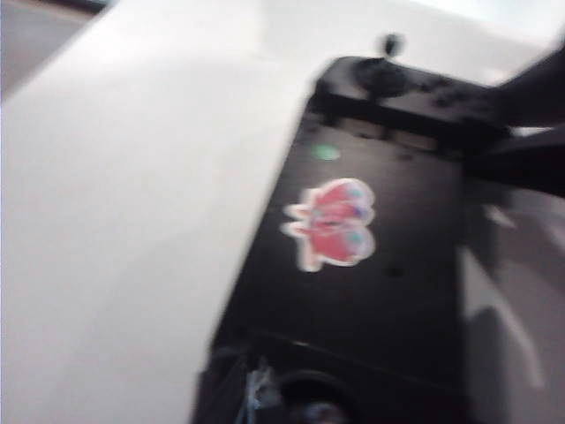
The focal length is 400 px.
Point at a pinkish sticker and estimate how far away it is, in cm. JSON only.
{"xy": [334, 214], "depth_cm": 16.0}
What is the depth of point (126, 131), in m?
0.212
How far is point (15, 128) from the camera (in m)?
0.201
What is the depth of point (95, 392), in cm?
13.5
